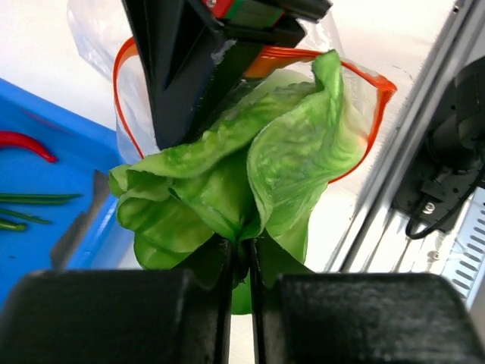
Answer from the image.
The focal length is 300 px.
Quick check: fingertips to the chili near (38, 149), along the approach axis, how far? 20.5 cm.
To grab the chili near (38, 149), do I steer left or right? Left.
